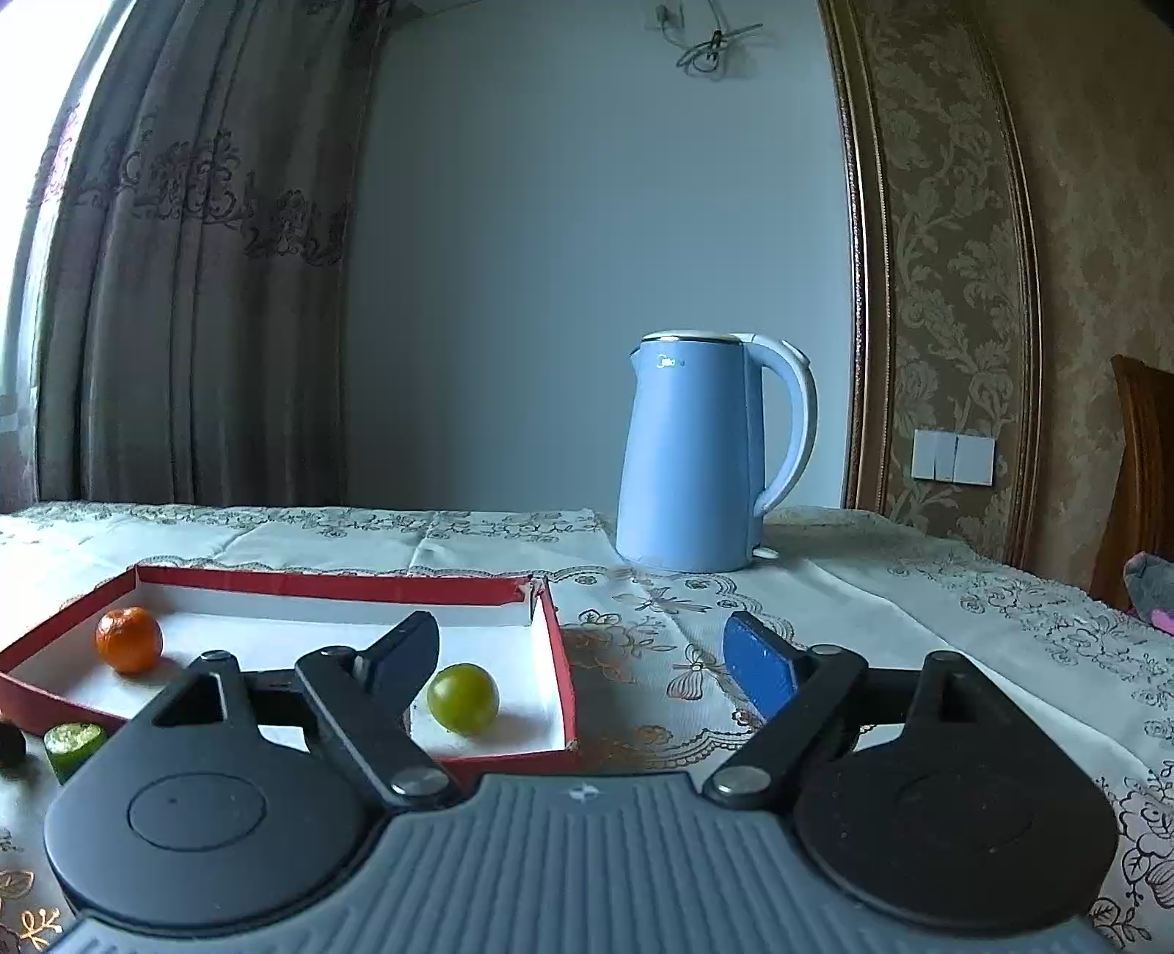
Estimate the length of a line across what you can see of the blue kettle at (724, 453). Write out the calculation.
Actual span ≈ 17.8 cm
Edge pixels: (626, 444), (807, 461)
Span in the image = √((807 − 626)² + (461 − 444)²) = 182 px
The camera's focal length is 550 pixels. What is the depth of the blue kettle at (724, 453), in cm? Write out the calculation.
Depth = focal length × actual span / span in the image = 550 × 17.8 / 182 = 53.8 cm
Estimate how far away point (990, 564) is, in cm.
51.4
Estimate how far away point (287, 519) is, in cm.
58.6
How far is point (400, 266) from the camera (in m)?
1.255
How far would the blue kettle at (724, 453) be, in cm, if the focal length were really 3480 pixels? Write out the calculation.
Depth = focal length × actual span / span in the image = 3480 × 17.8 / 182 = 340.4 cm
